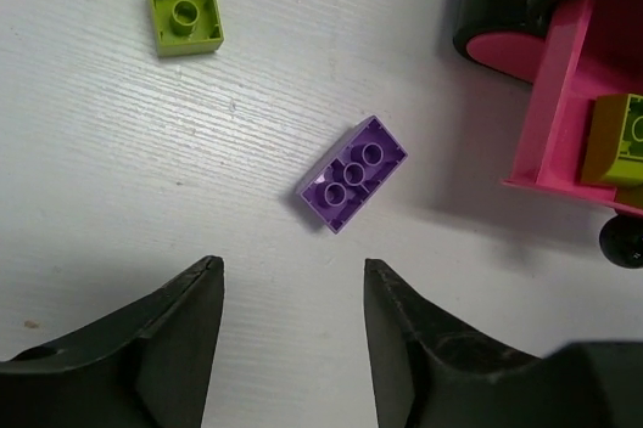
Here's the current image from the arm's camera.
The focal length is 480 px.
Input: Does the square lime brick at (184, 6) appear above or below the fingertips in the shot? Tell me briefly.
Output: In the shot, the square lime brick at (184, 6) is above the fingertips.
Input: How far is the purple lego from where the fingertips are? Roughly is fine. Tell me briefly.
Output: Around 14 cm, I'd say.
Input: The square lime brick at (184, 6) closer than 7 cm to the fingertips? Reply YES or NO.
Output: NO
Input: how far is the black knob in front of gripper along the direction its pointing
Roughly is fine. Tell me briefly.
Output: About 7 cm.
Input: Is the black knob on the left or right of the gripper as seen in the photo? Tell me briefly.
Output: It's right for the black knob.
